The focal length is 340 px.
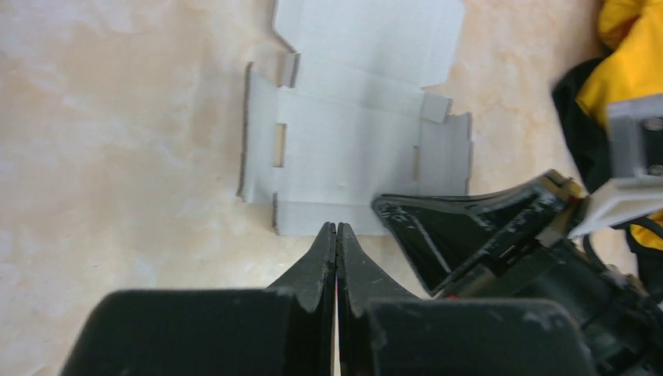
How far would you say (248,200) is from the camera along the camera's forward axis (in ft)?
0.714

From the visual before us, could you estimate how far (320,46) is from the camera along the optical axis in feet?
0.809

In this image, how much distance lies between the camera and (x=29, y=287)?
16.6cm

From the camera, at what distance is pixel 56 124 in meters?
0.172

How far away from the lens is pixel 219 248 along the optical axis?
211mm

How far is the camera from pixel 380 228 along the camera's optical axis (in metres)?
0.273

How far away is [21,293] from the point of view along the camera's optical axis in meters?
0.165

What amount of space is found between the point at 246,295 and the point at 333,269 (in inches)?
2.47

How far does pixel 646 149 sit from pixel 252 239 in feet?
0.703

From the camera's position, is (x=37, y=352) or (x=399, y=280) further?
(x=399, y=280)

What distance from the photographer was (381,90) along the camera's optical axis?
27.4cm

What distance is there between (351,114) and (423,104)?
7.7 centimetres

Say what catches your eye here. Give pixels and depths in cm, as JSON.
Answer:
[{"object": "sheet", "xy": [352, 141], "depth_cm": 26.0}]

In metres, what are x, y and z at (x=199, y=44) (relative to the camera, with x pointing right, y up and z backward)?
(-0.084, 0.088, -0.206)

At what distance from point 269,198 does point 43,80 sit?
134 mm

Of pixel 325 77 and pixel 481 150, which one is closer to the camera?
pixel 325 77

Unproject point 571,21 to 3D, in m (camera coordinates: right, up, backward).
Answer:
(0.296, 0.209, -0.420)
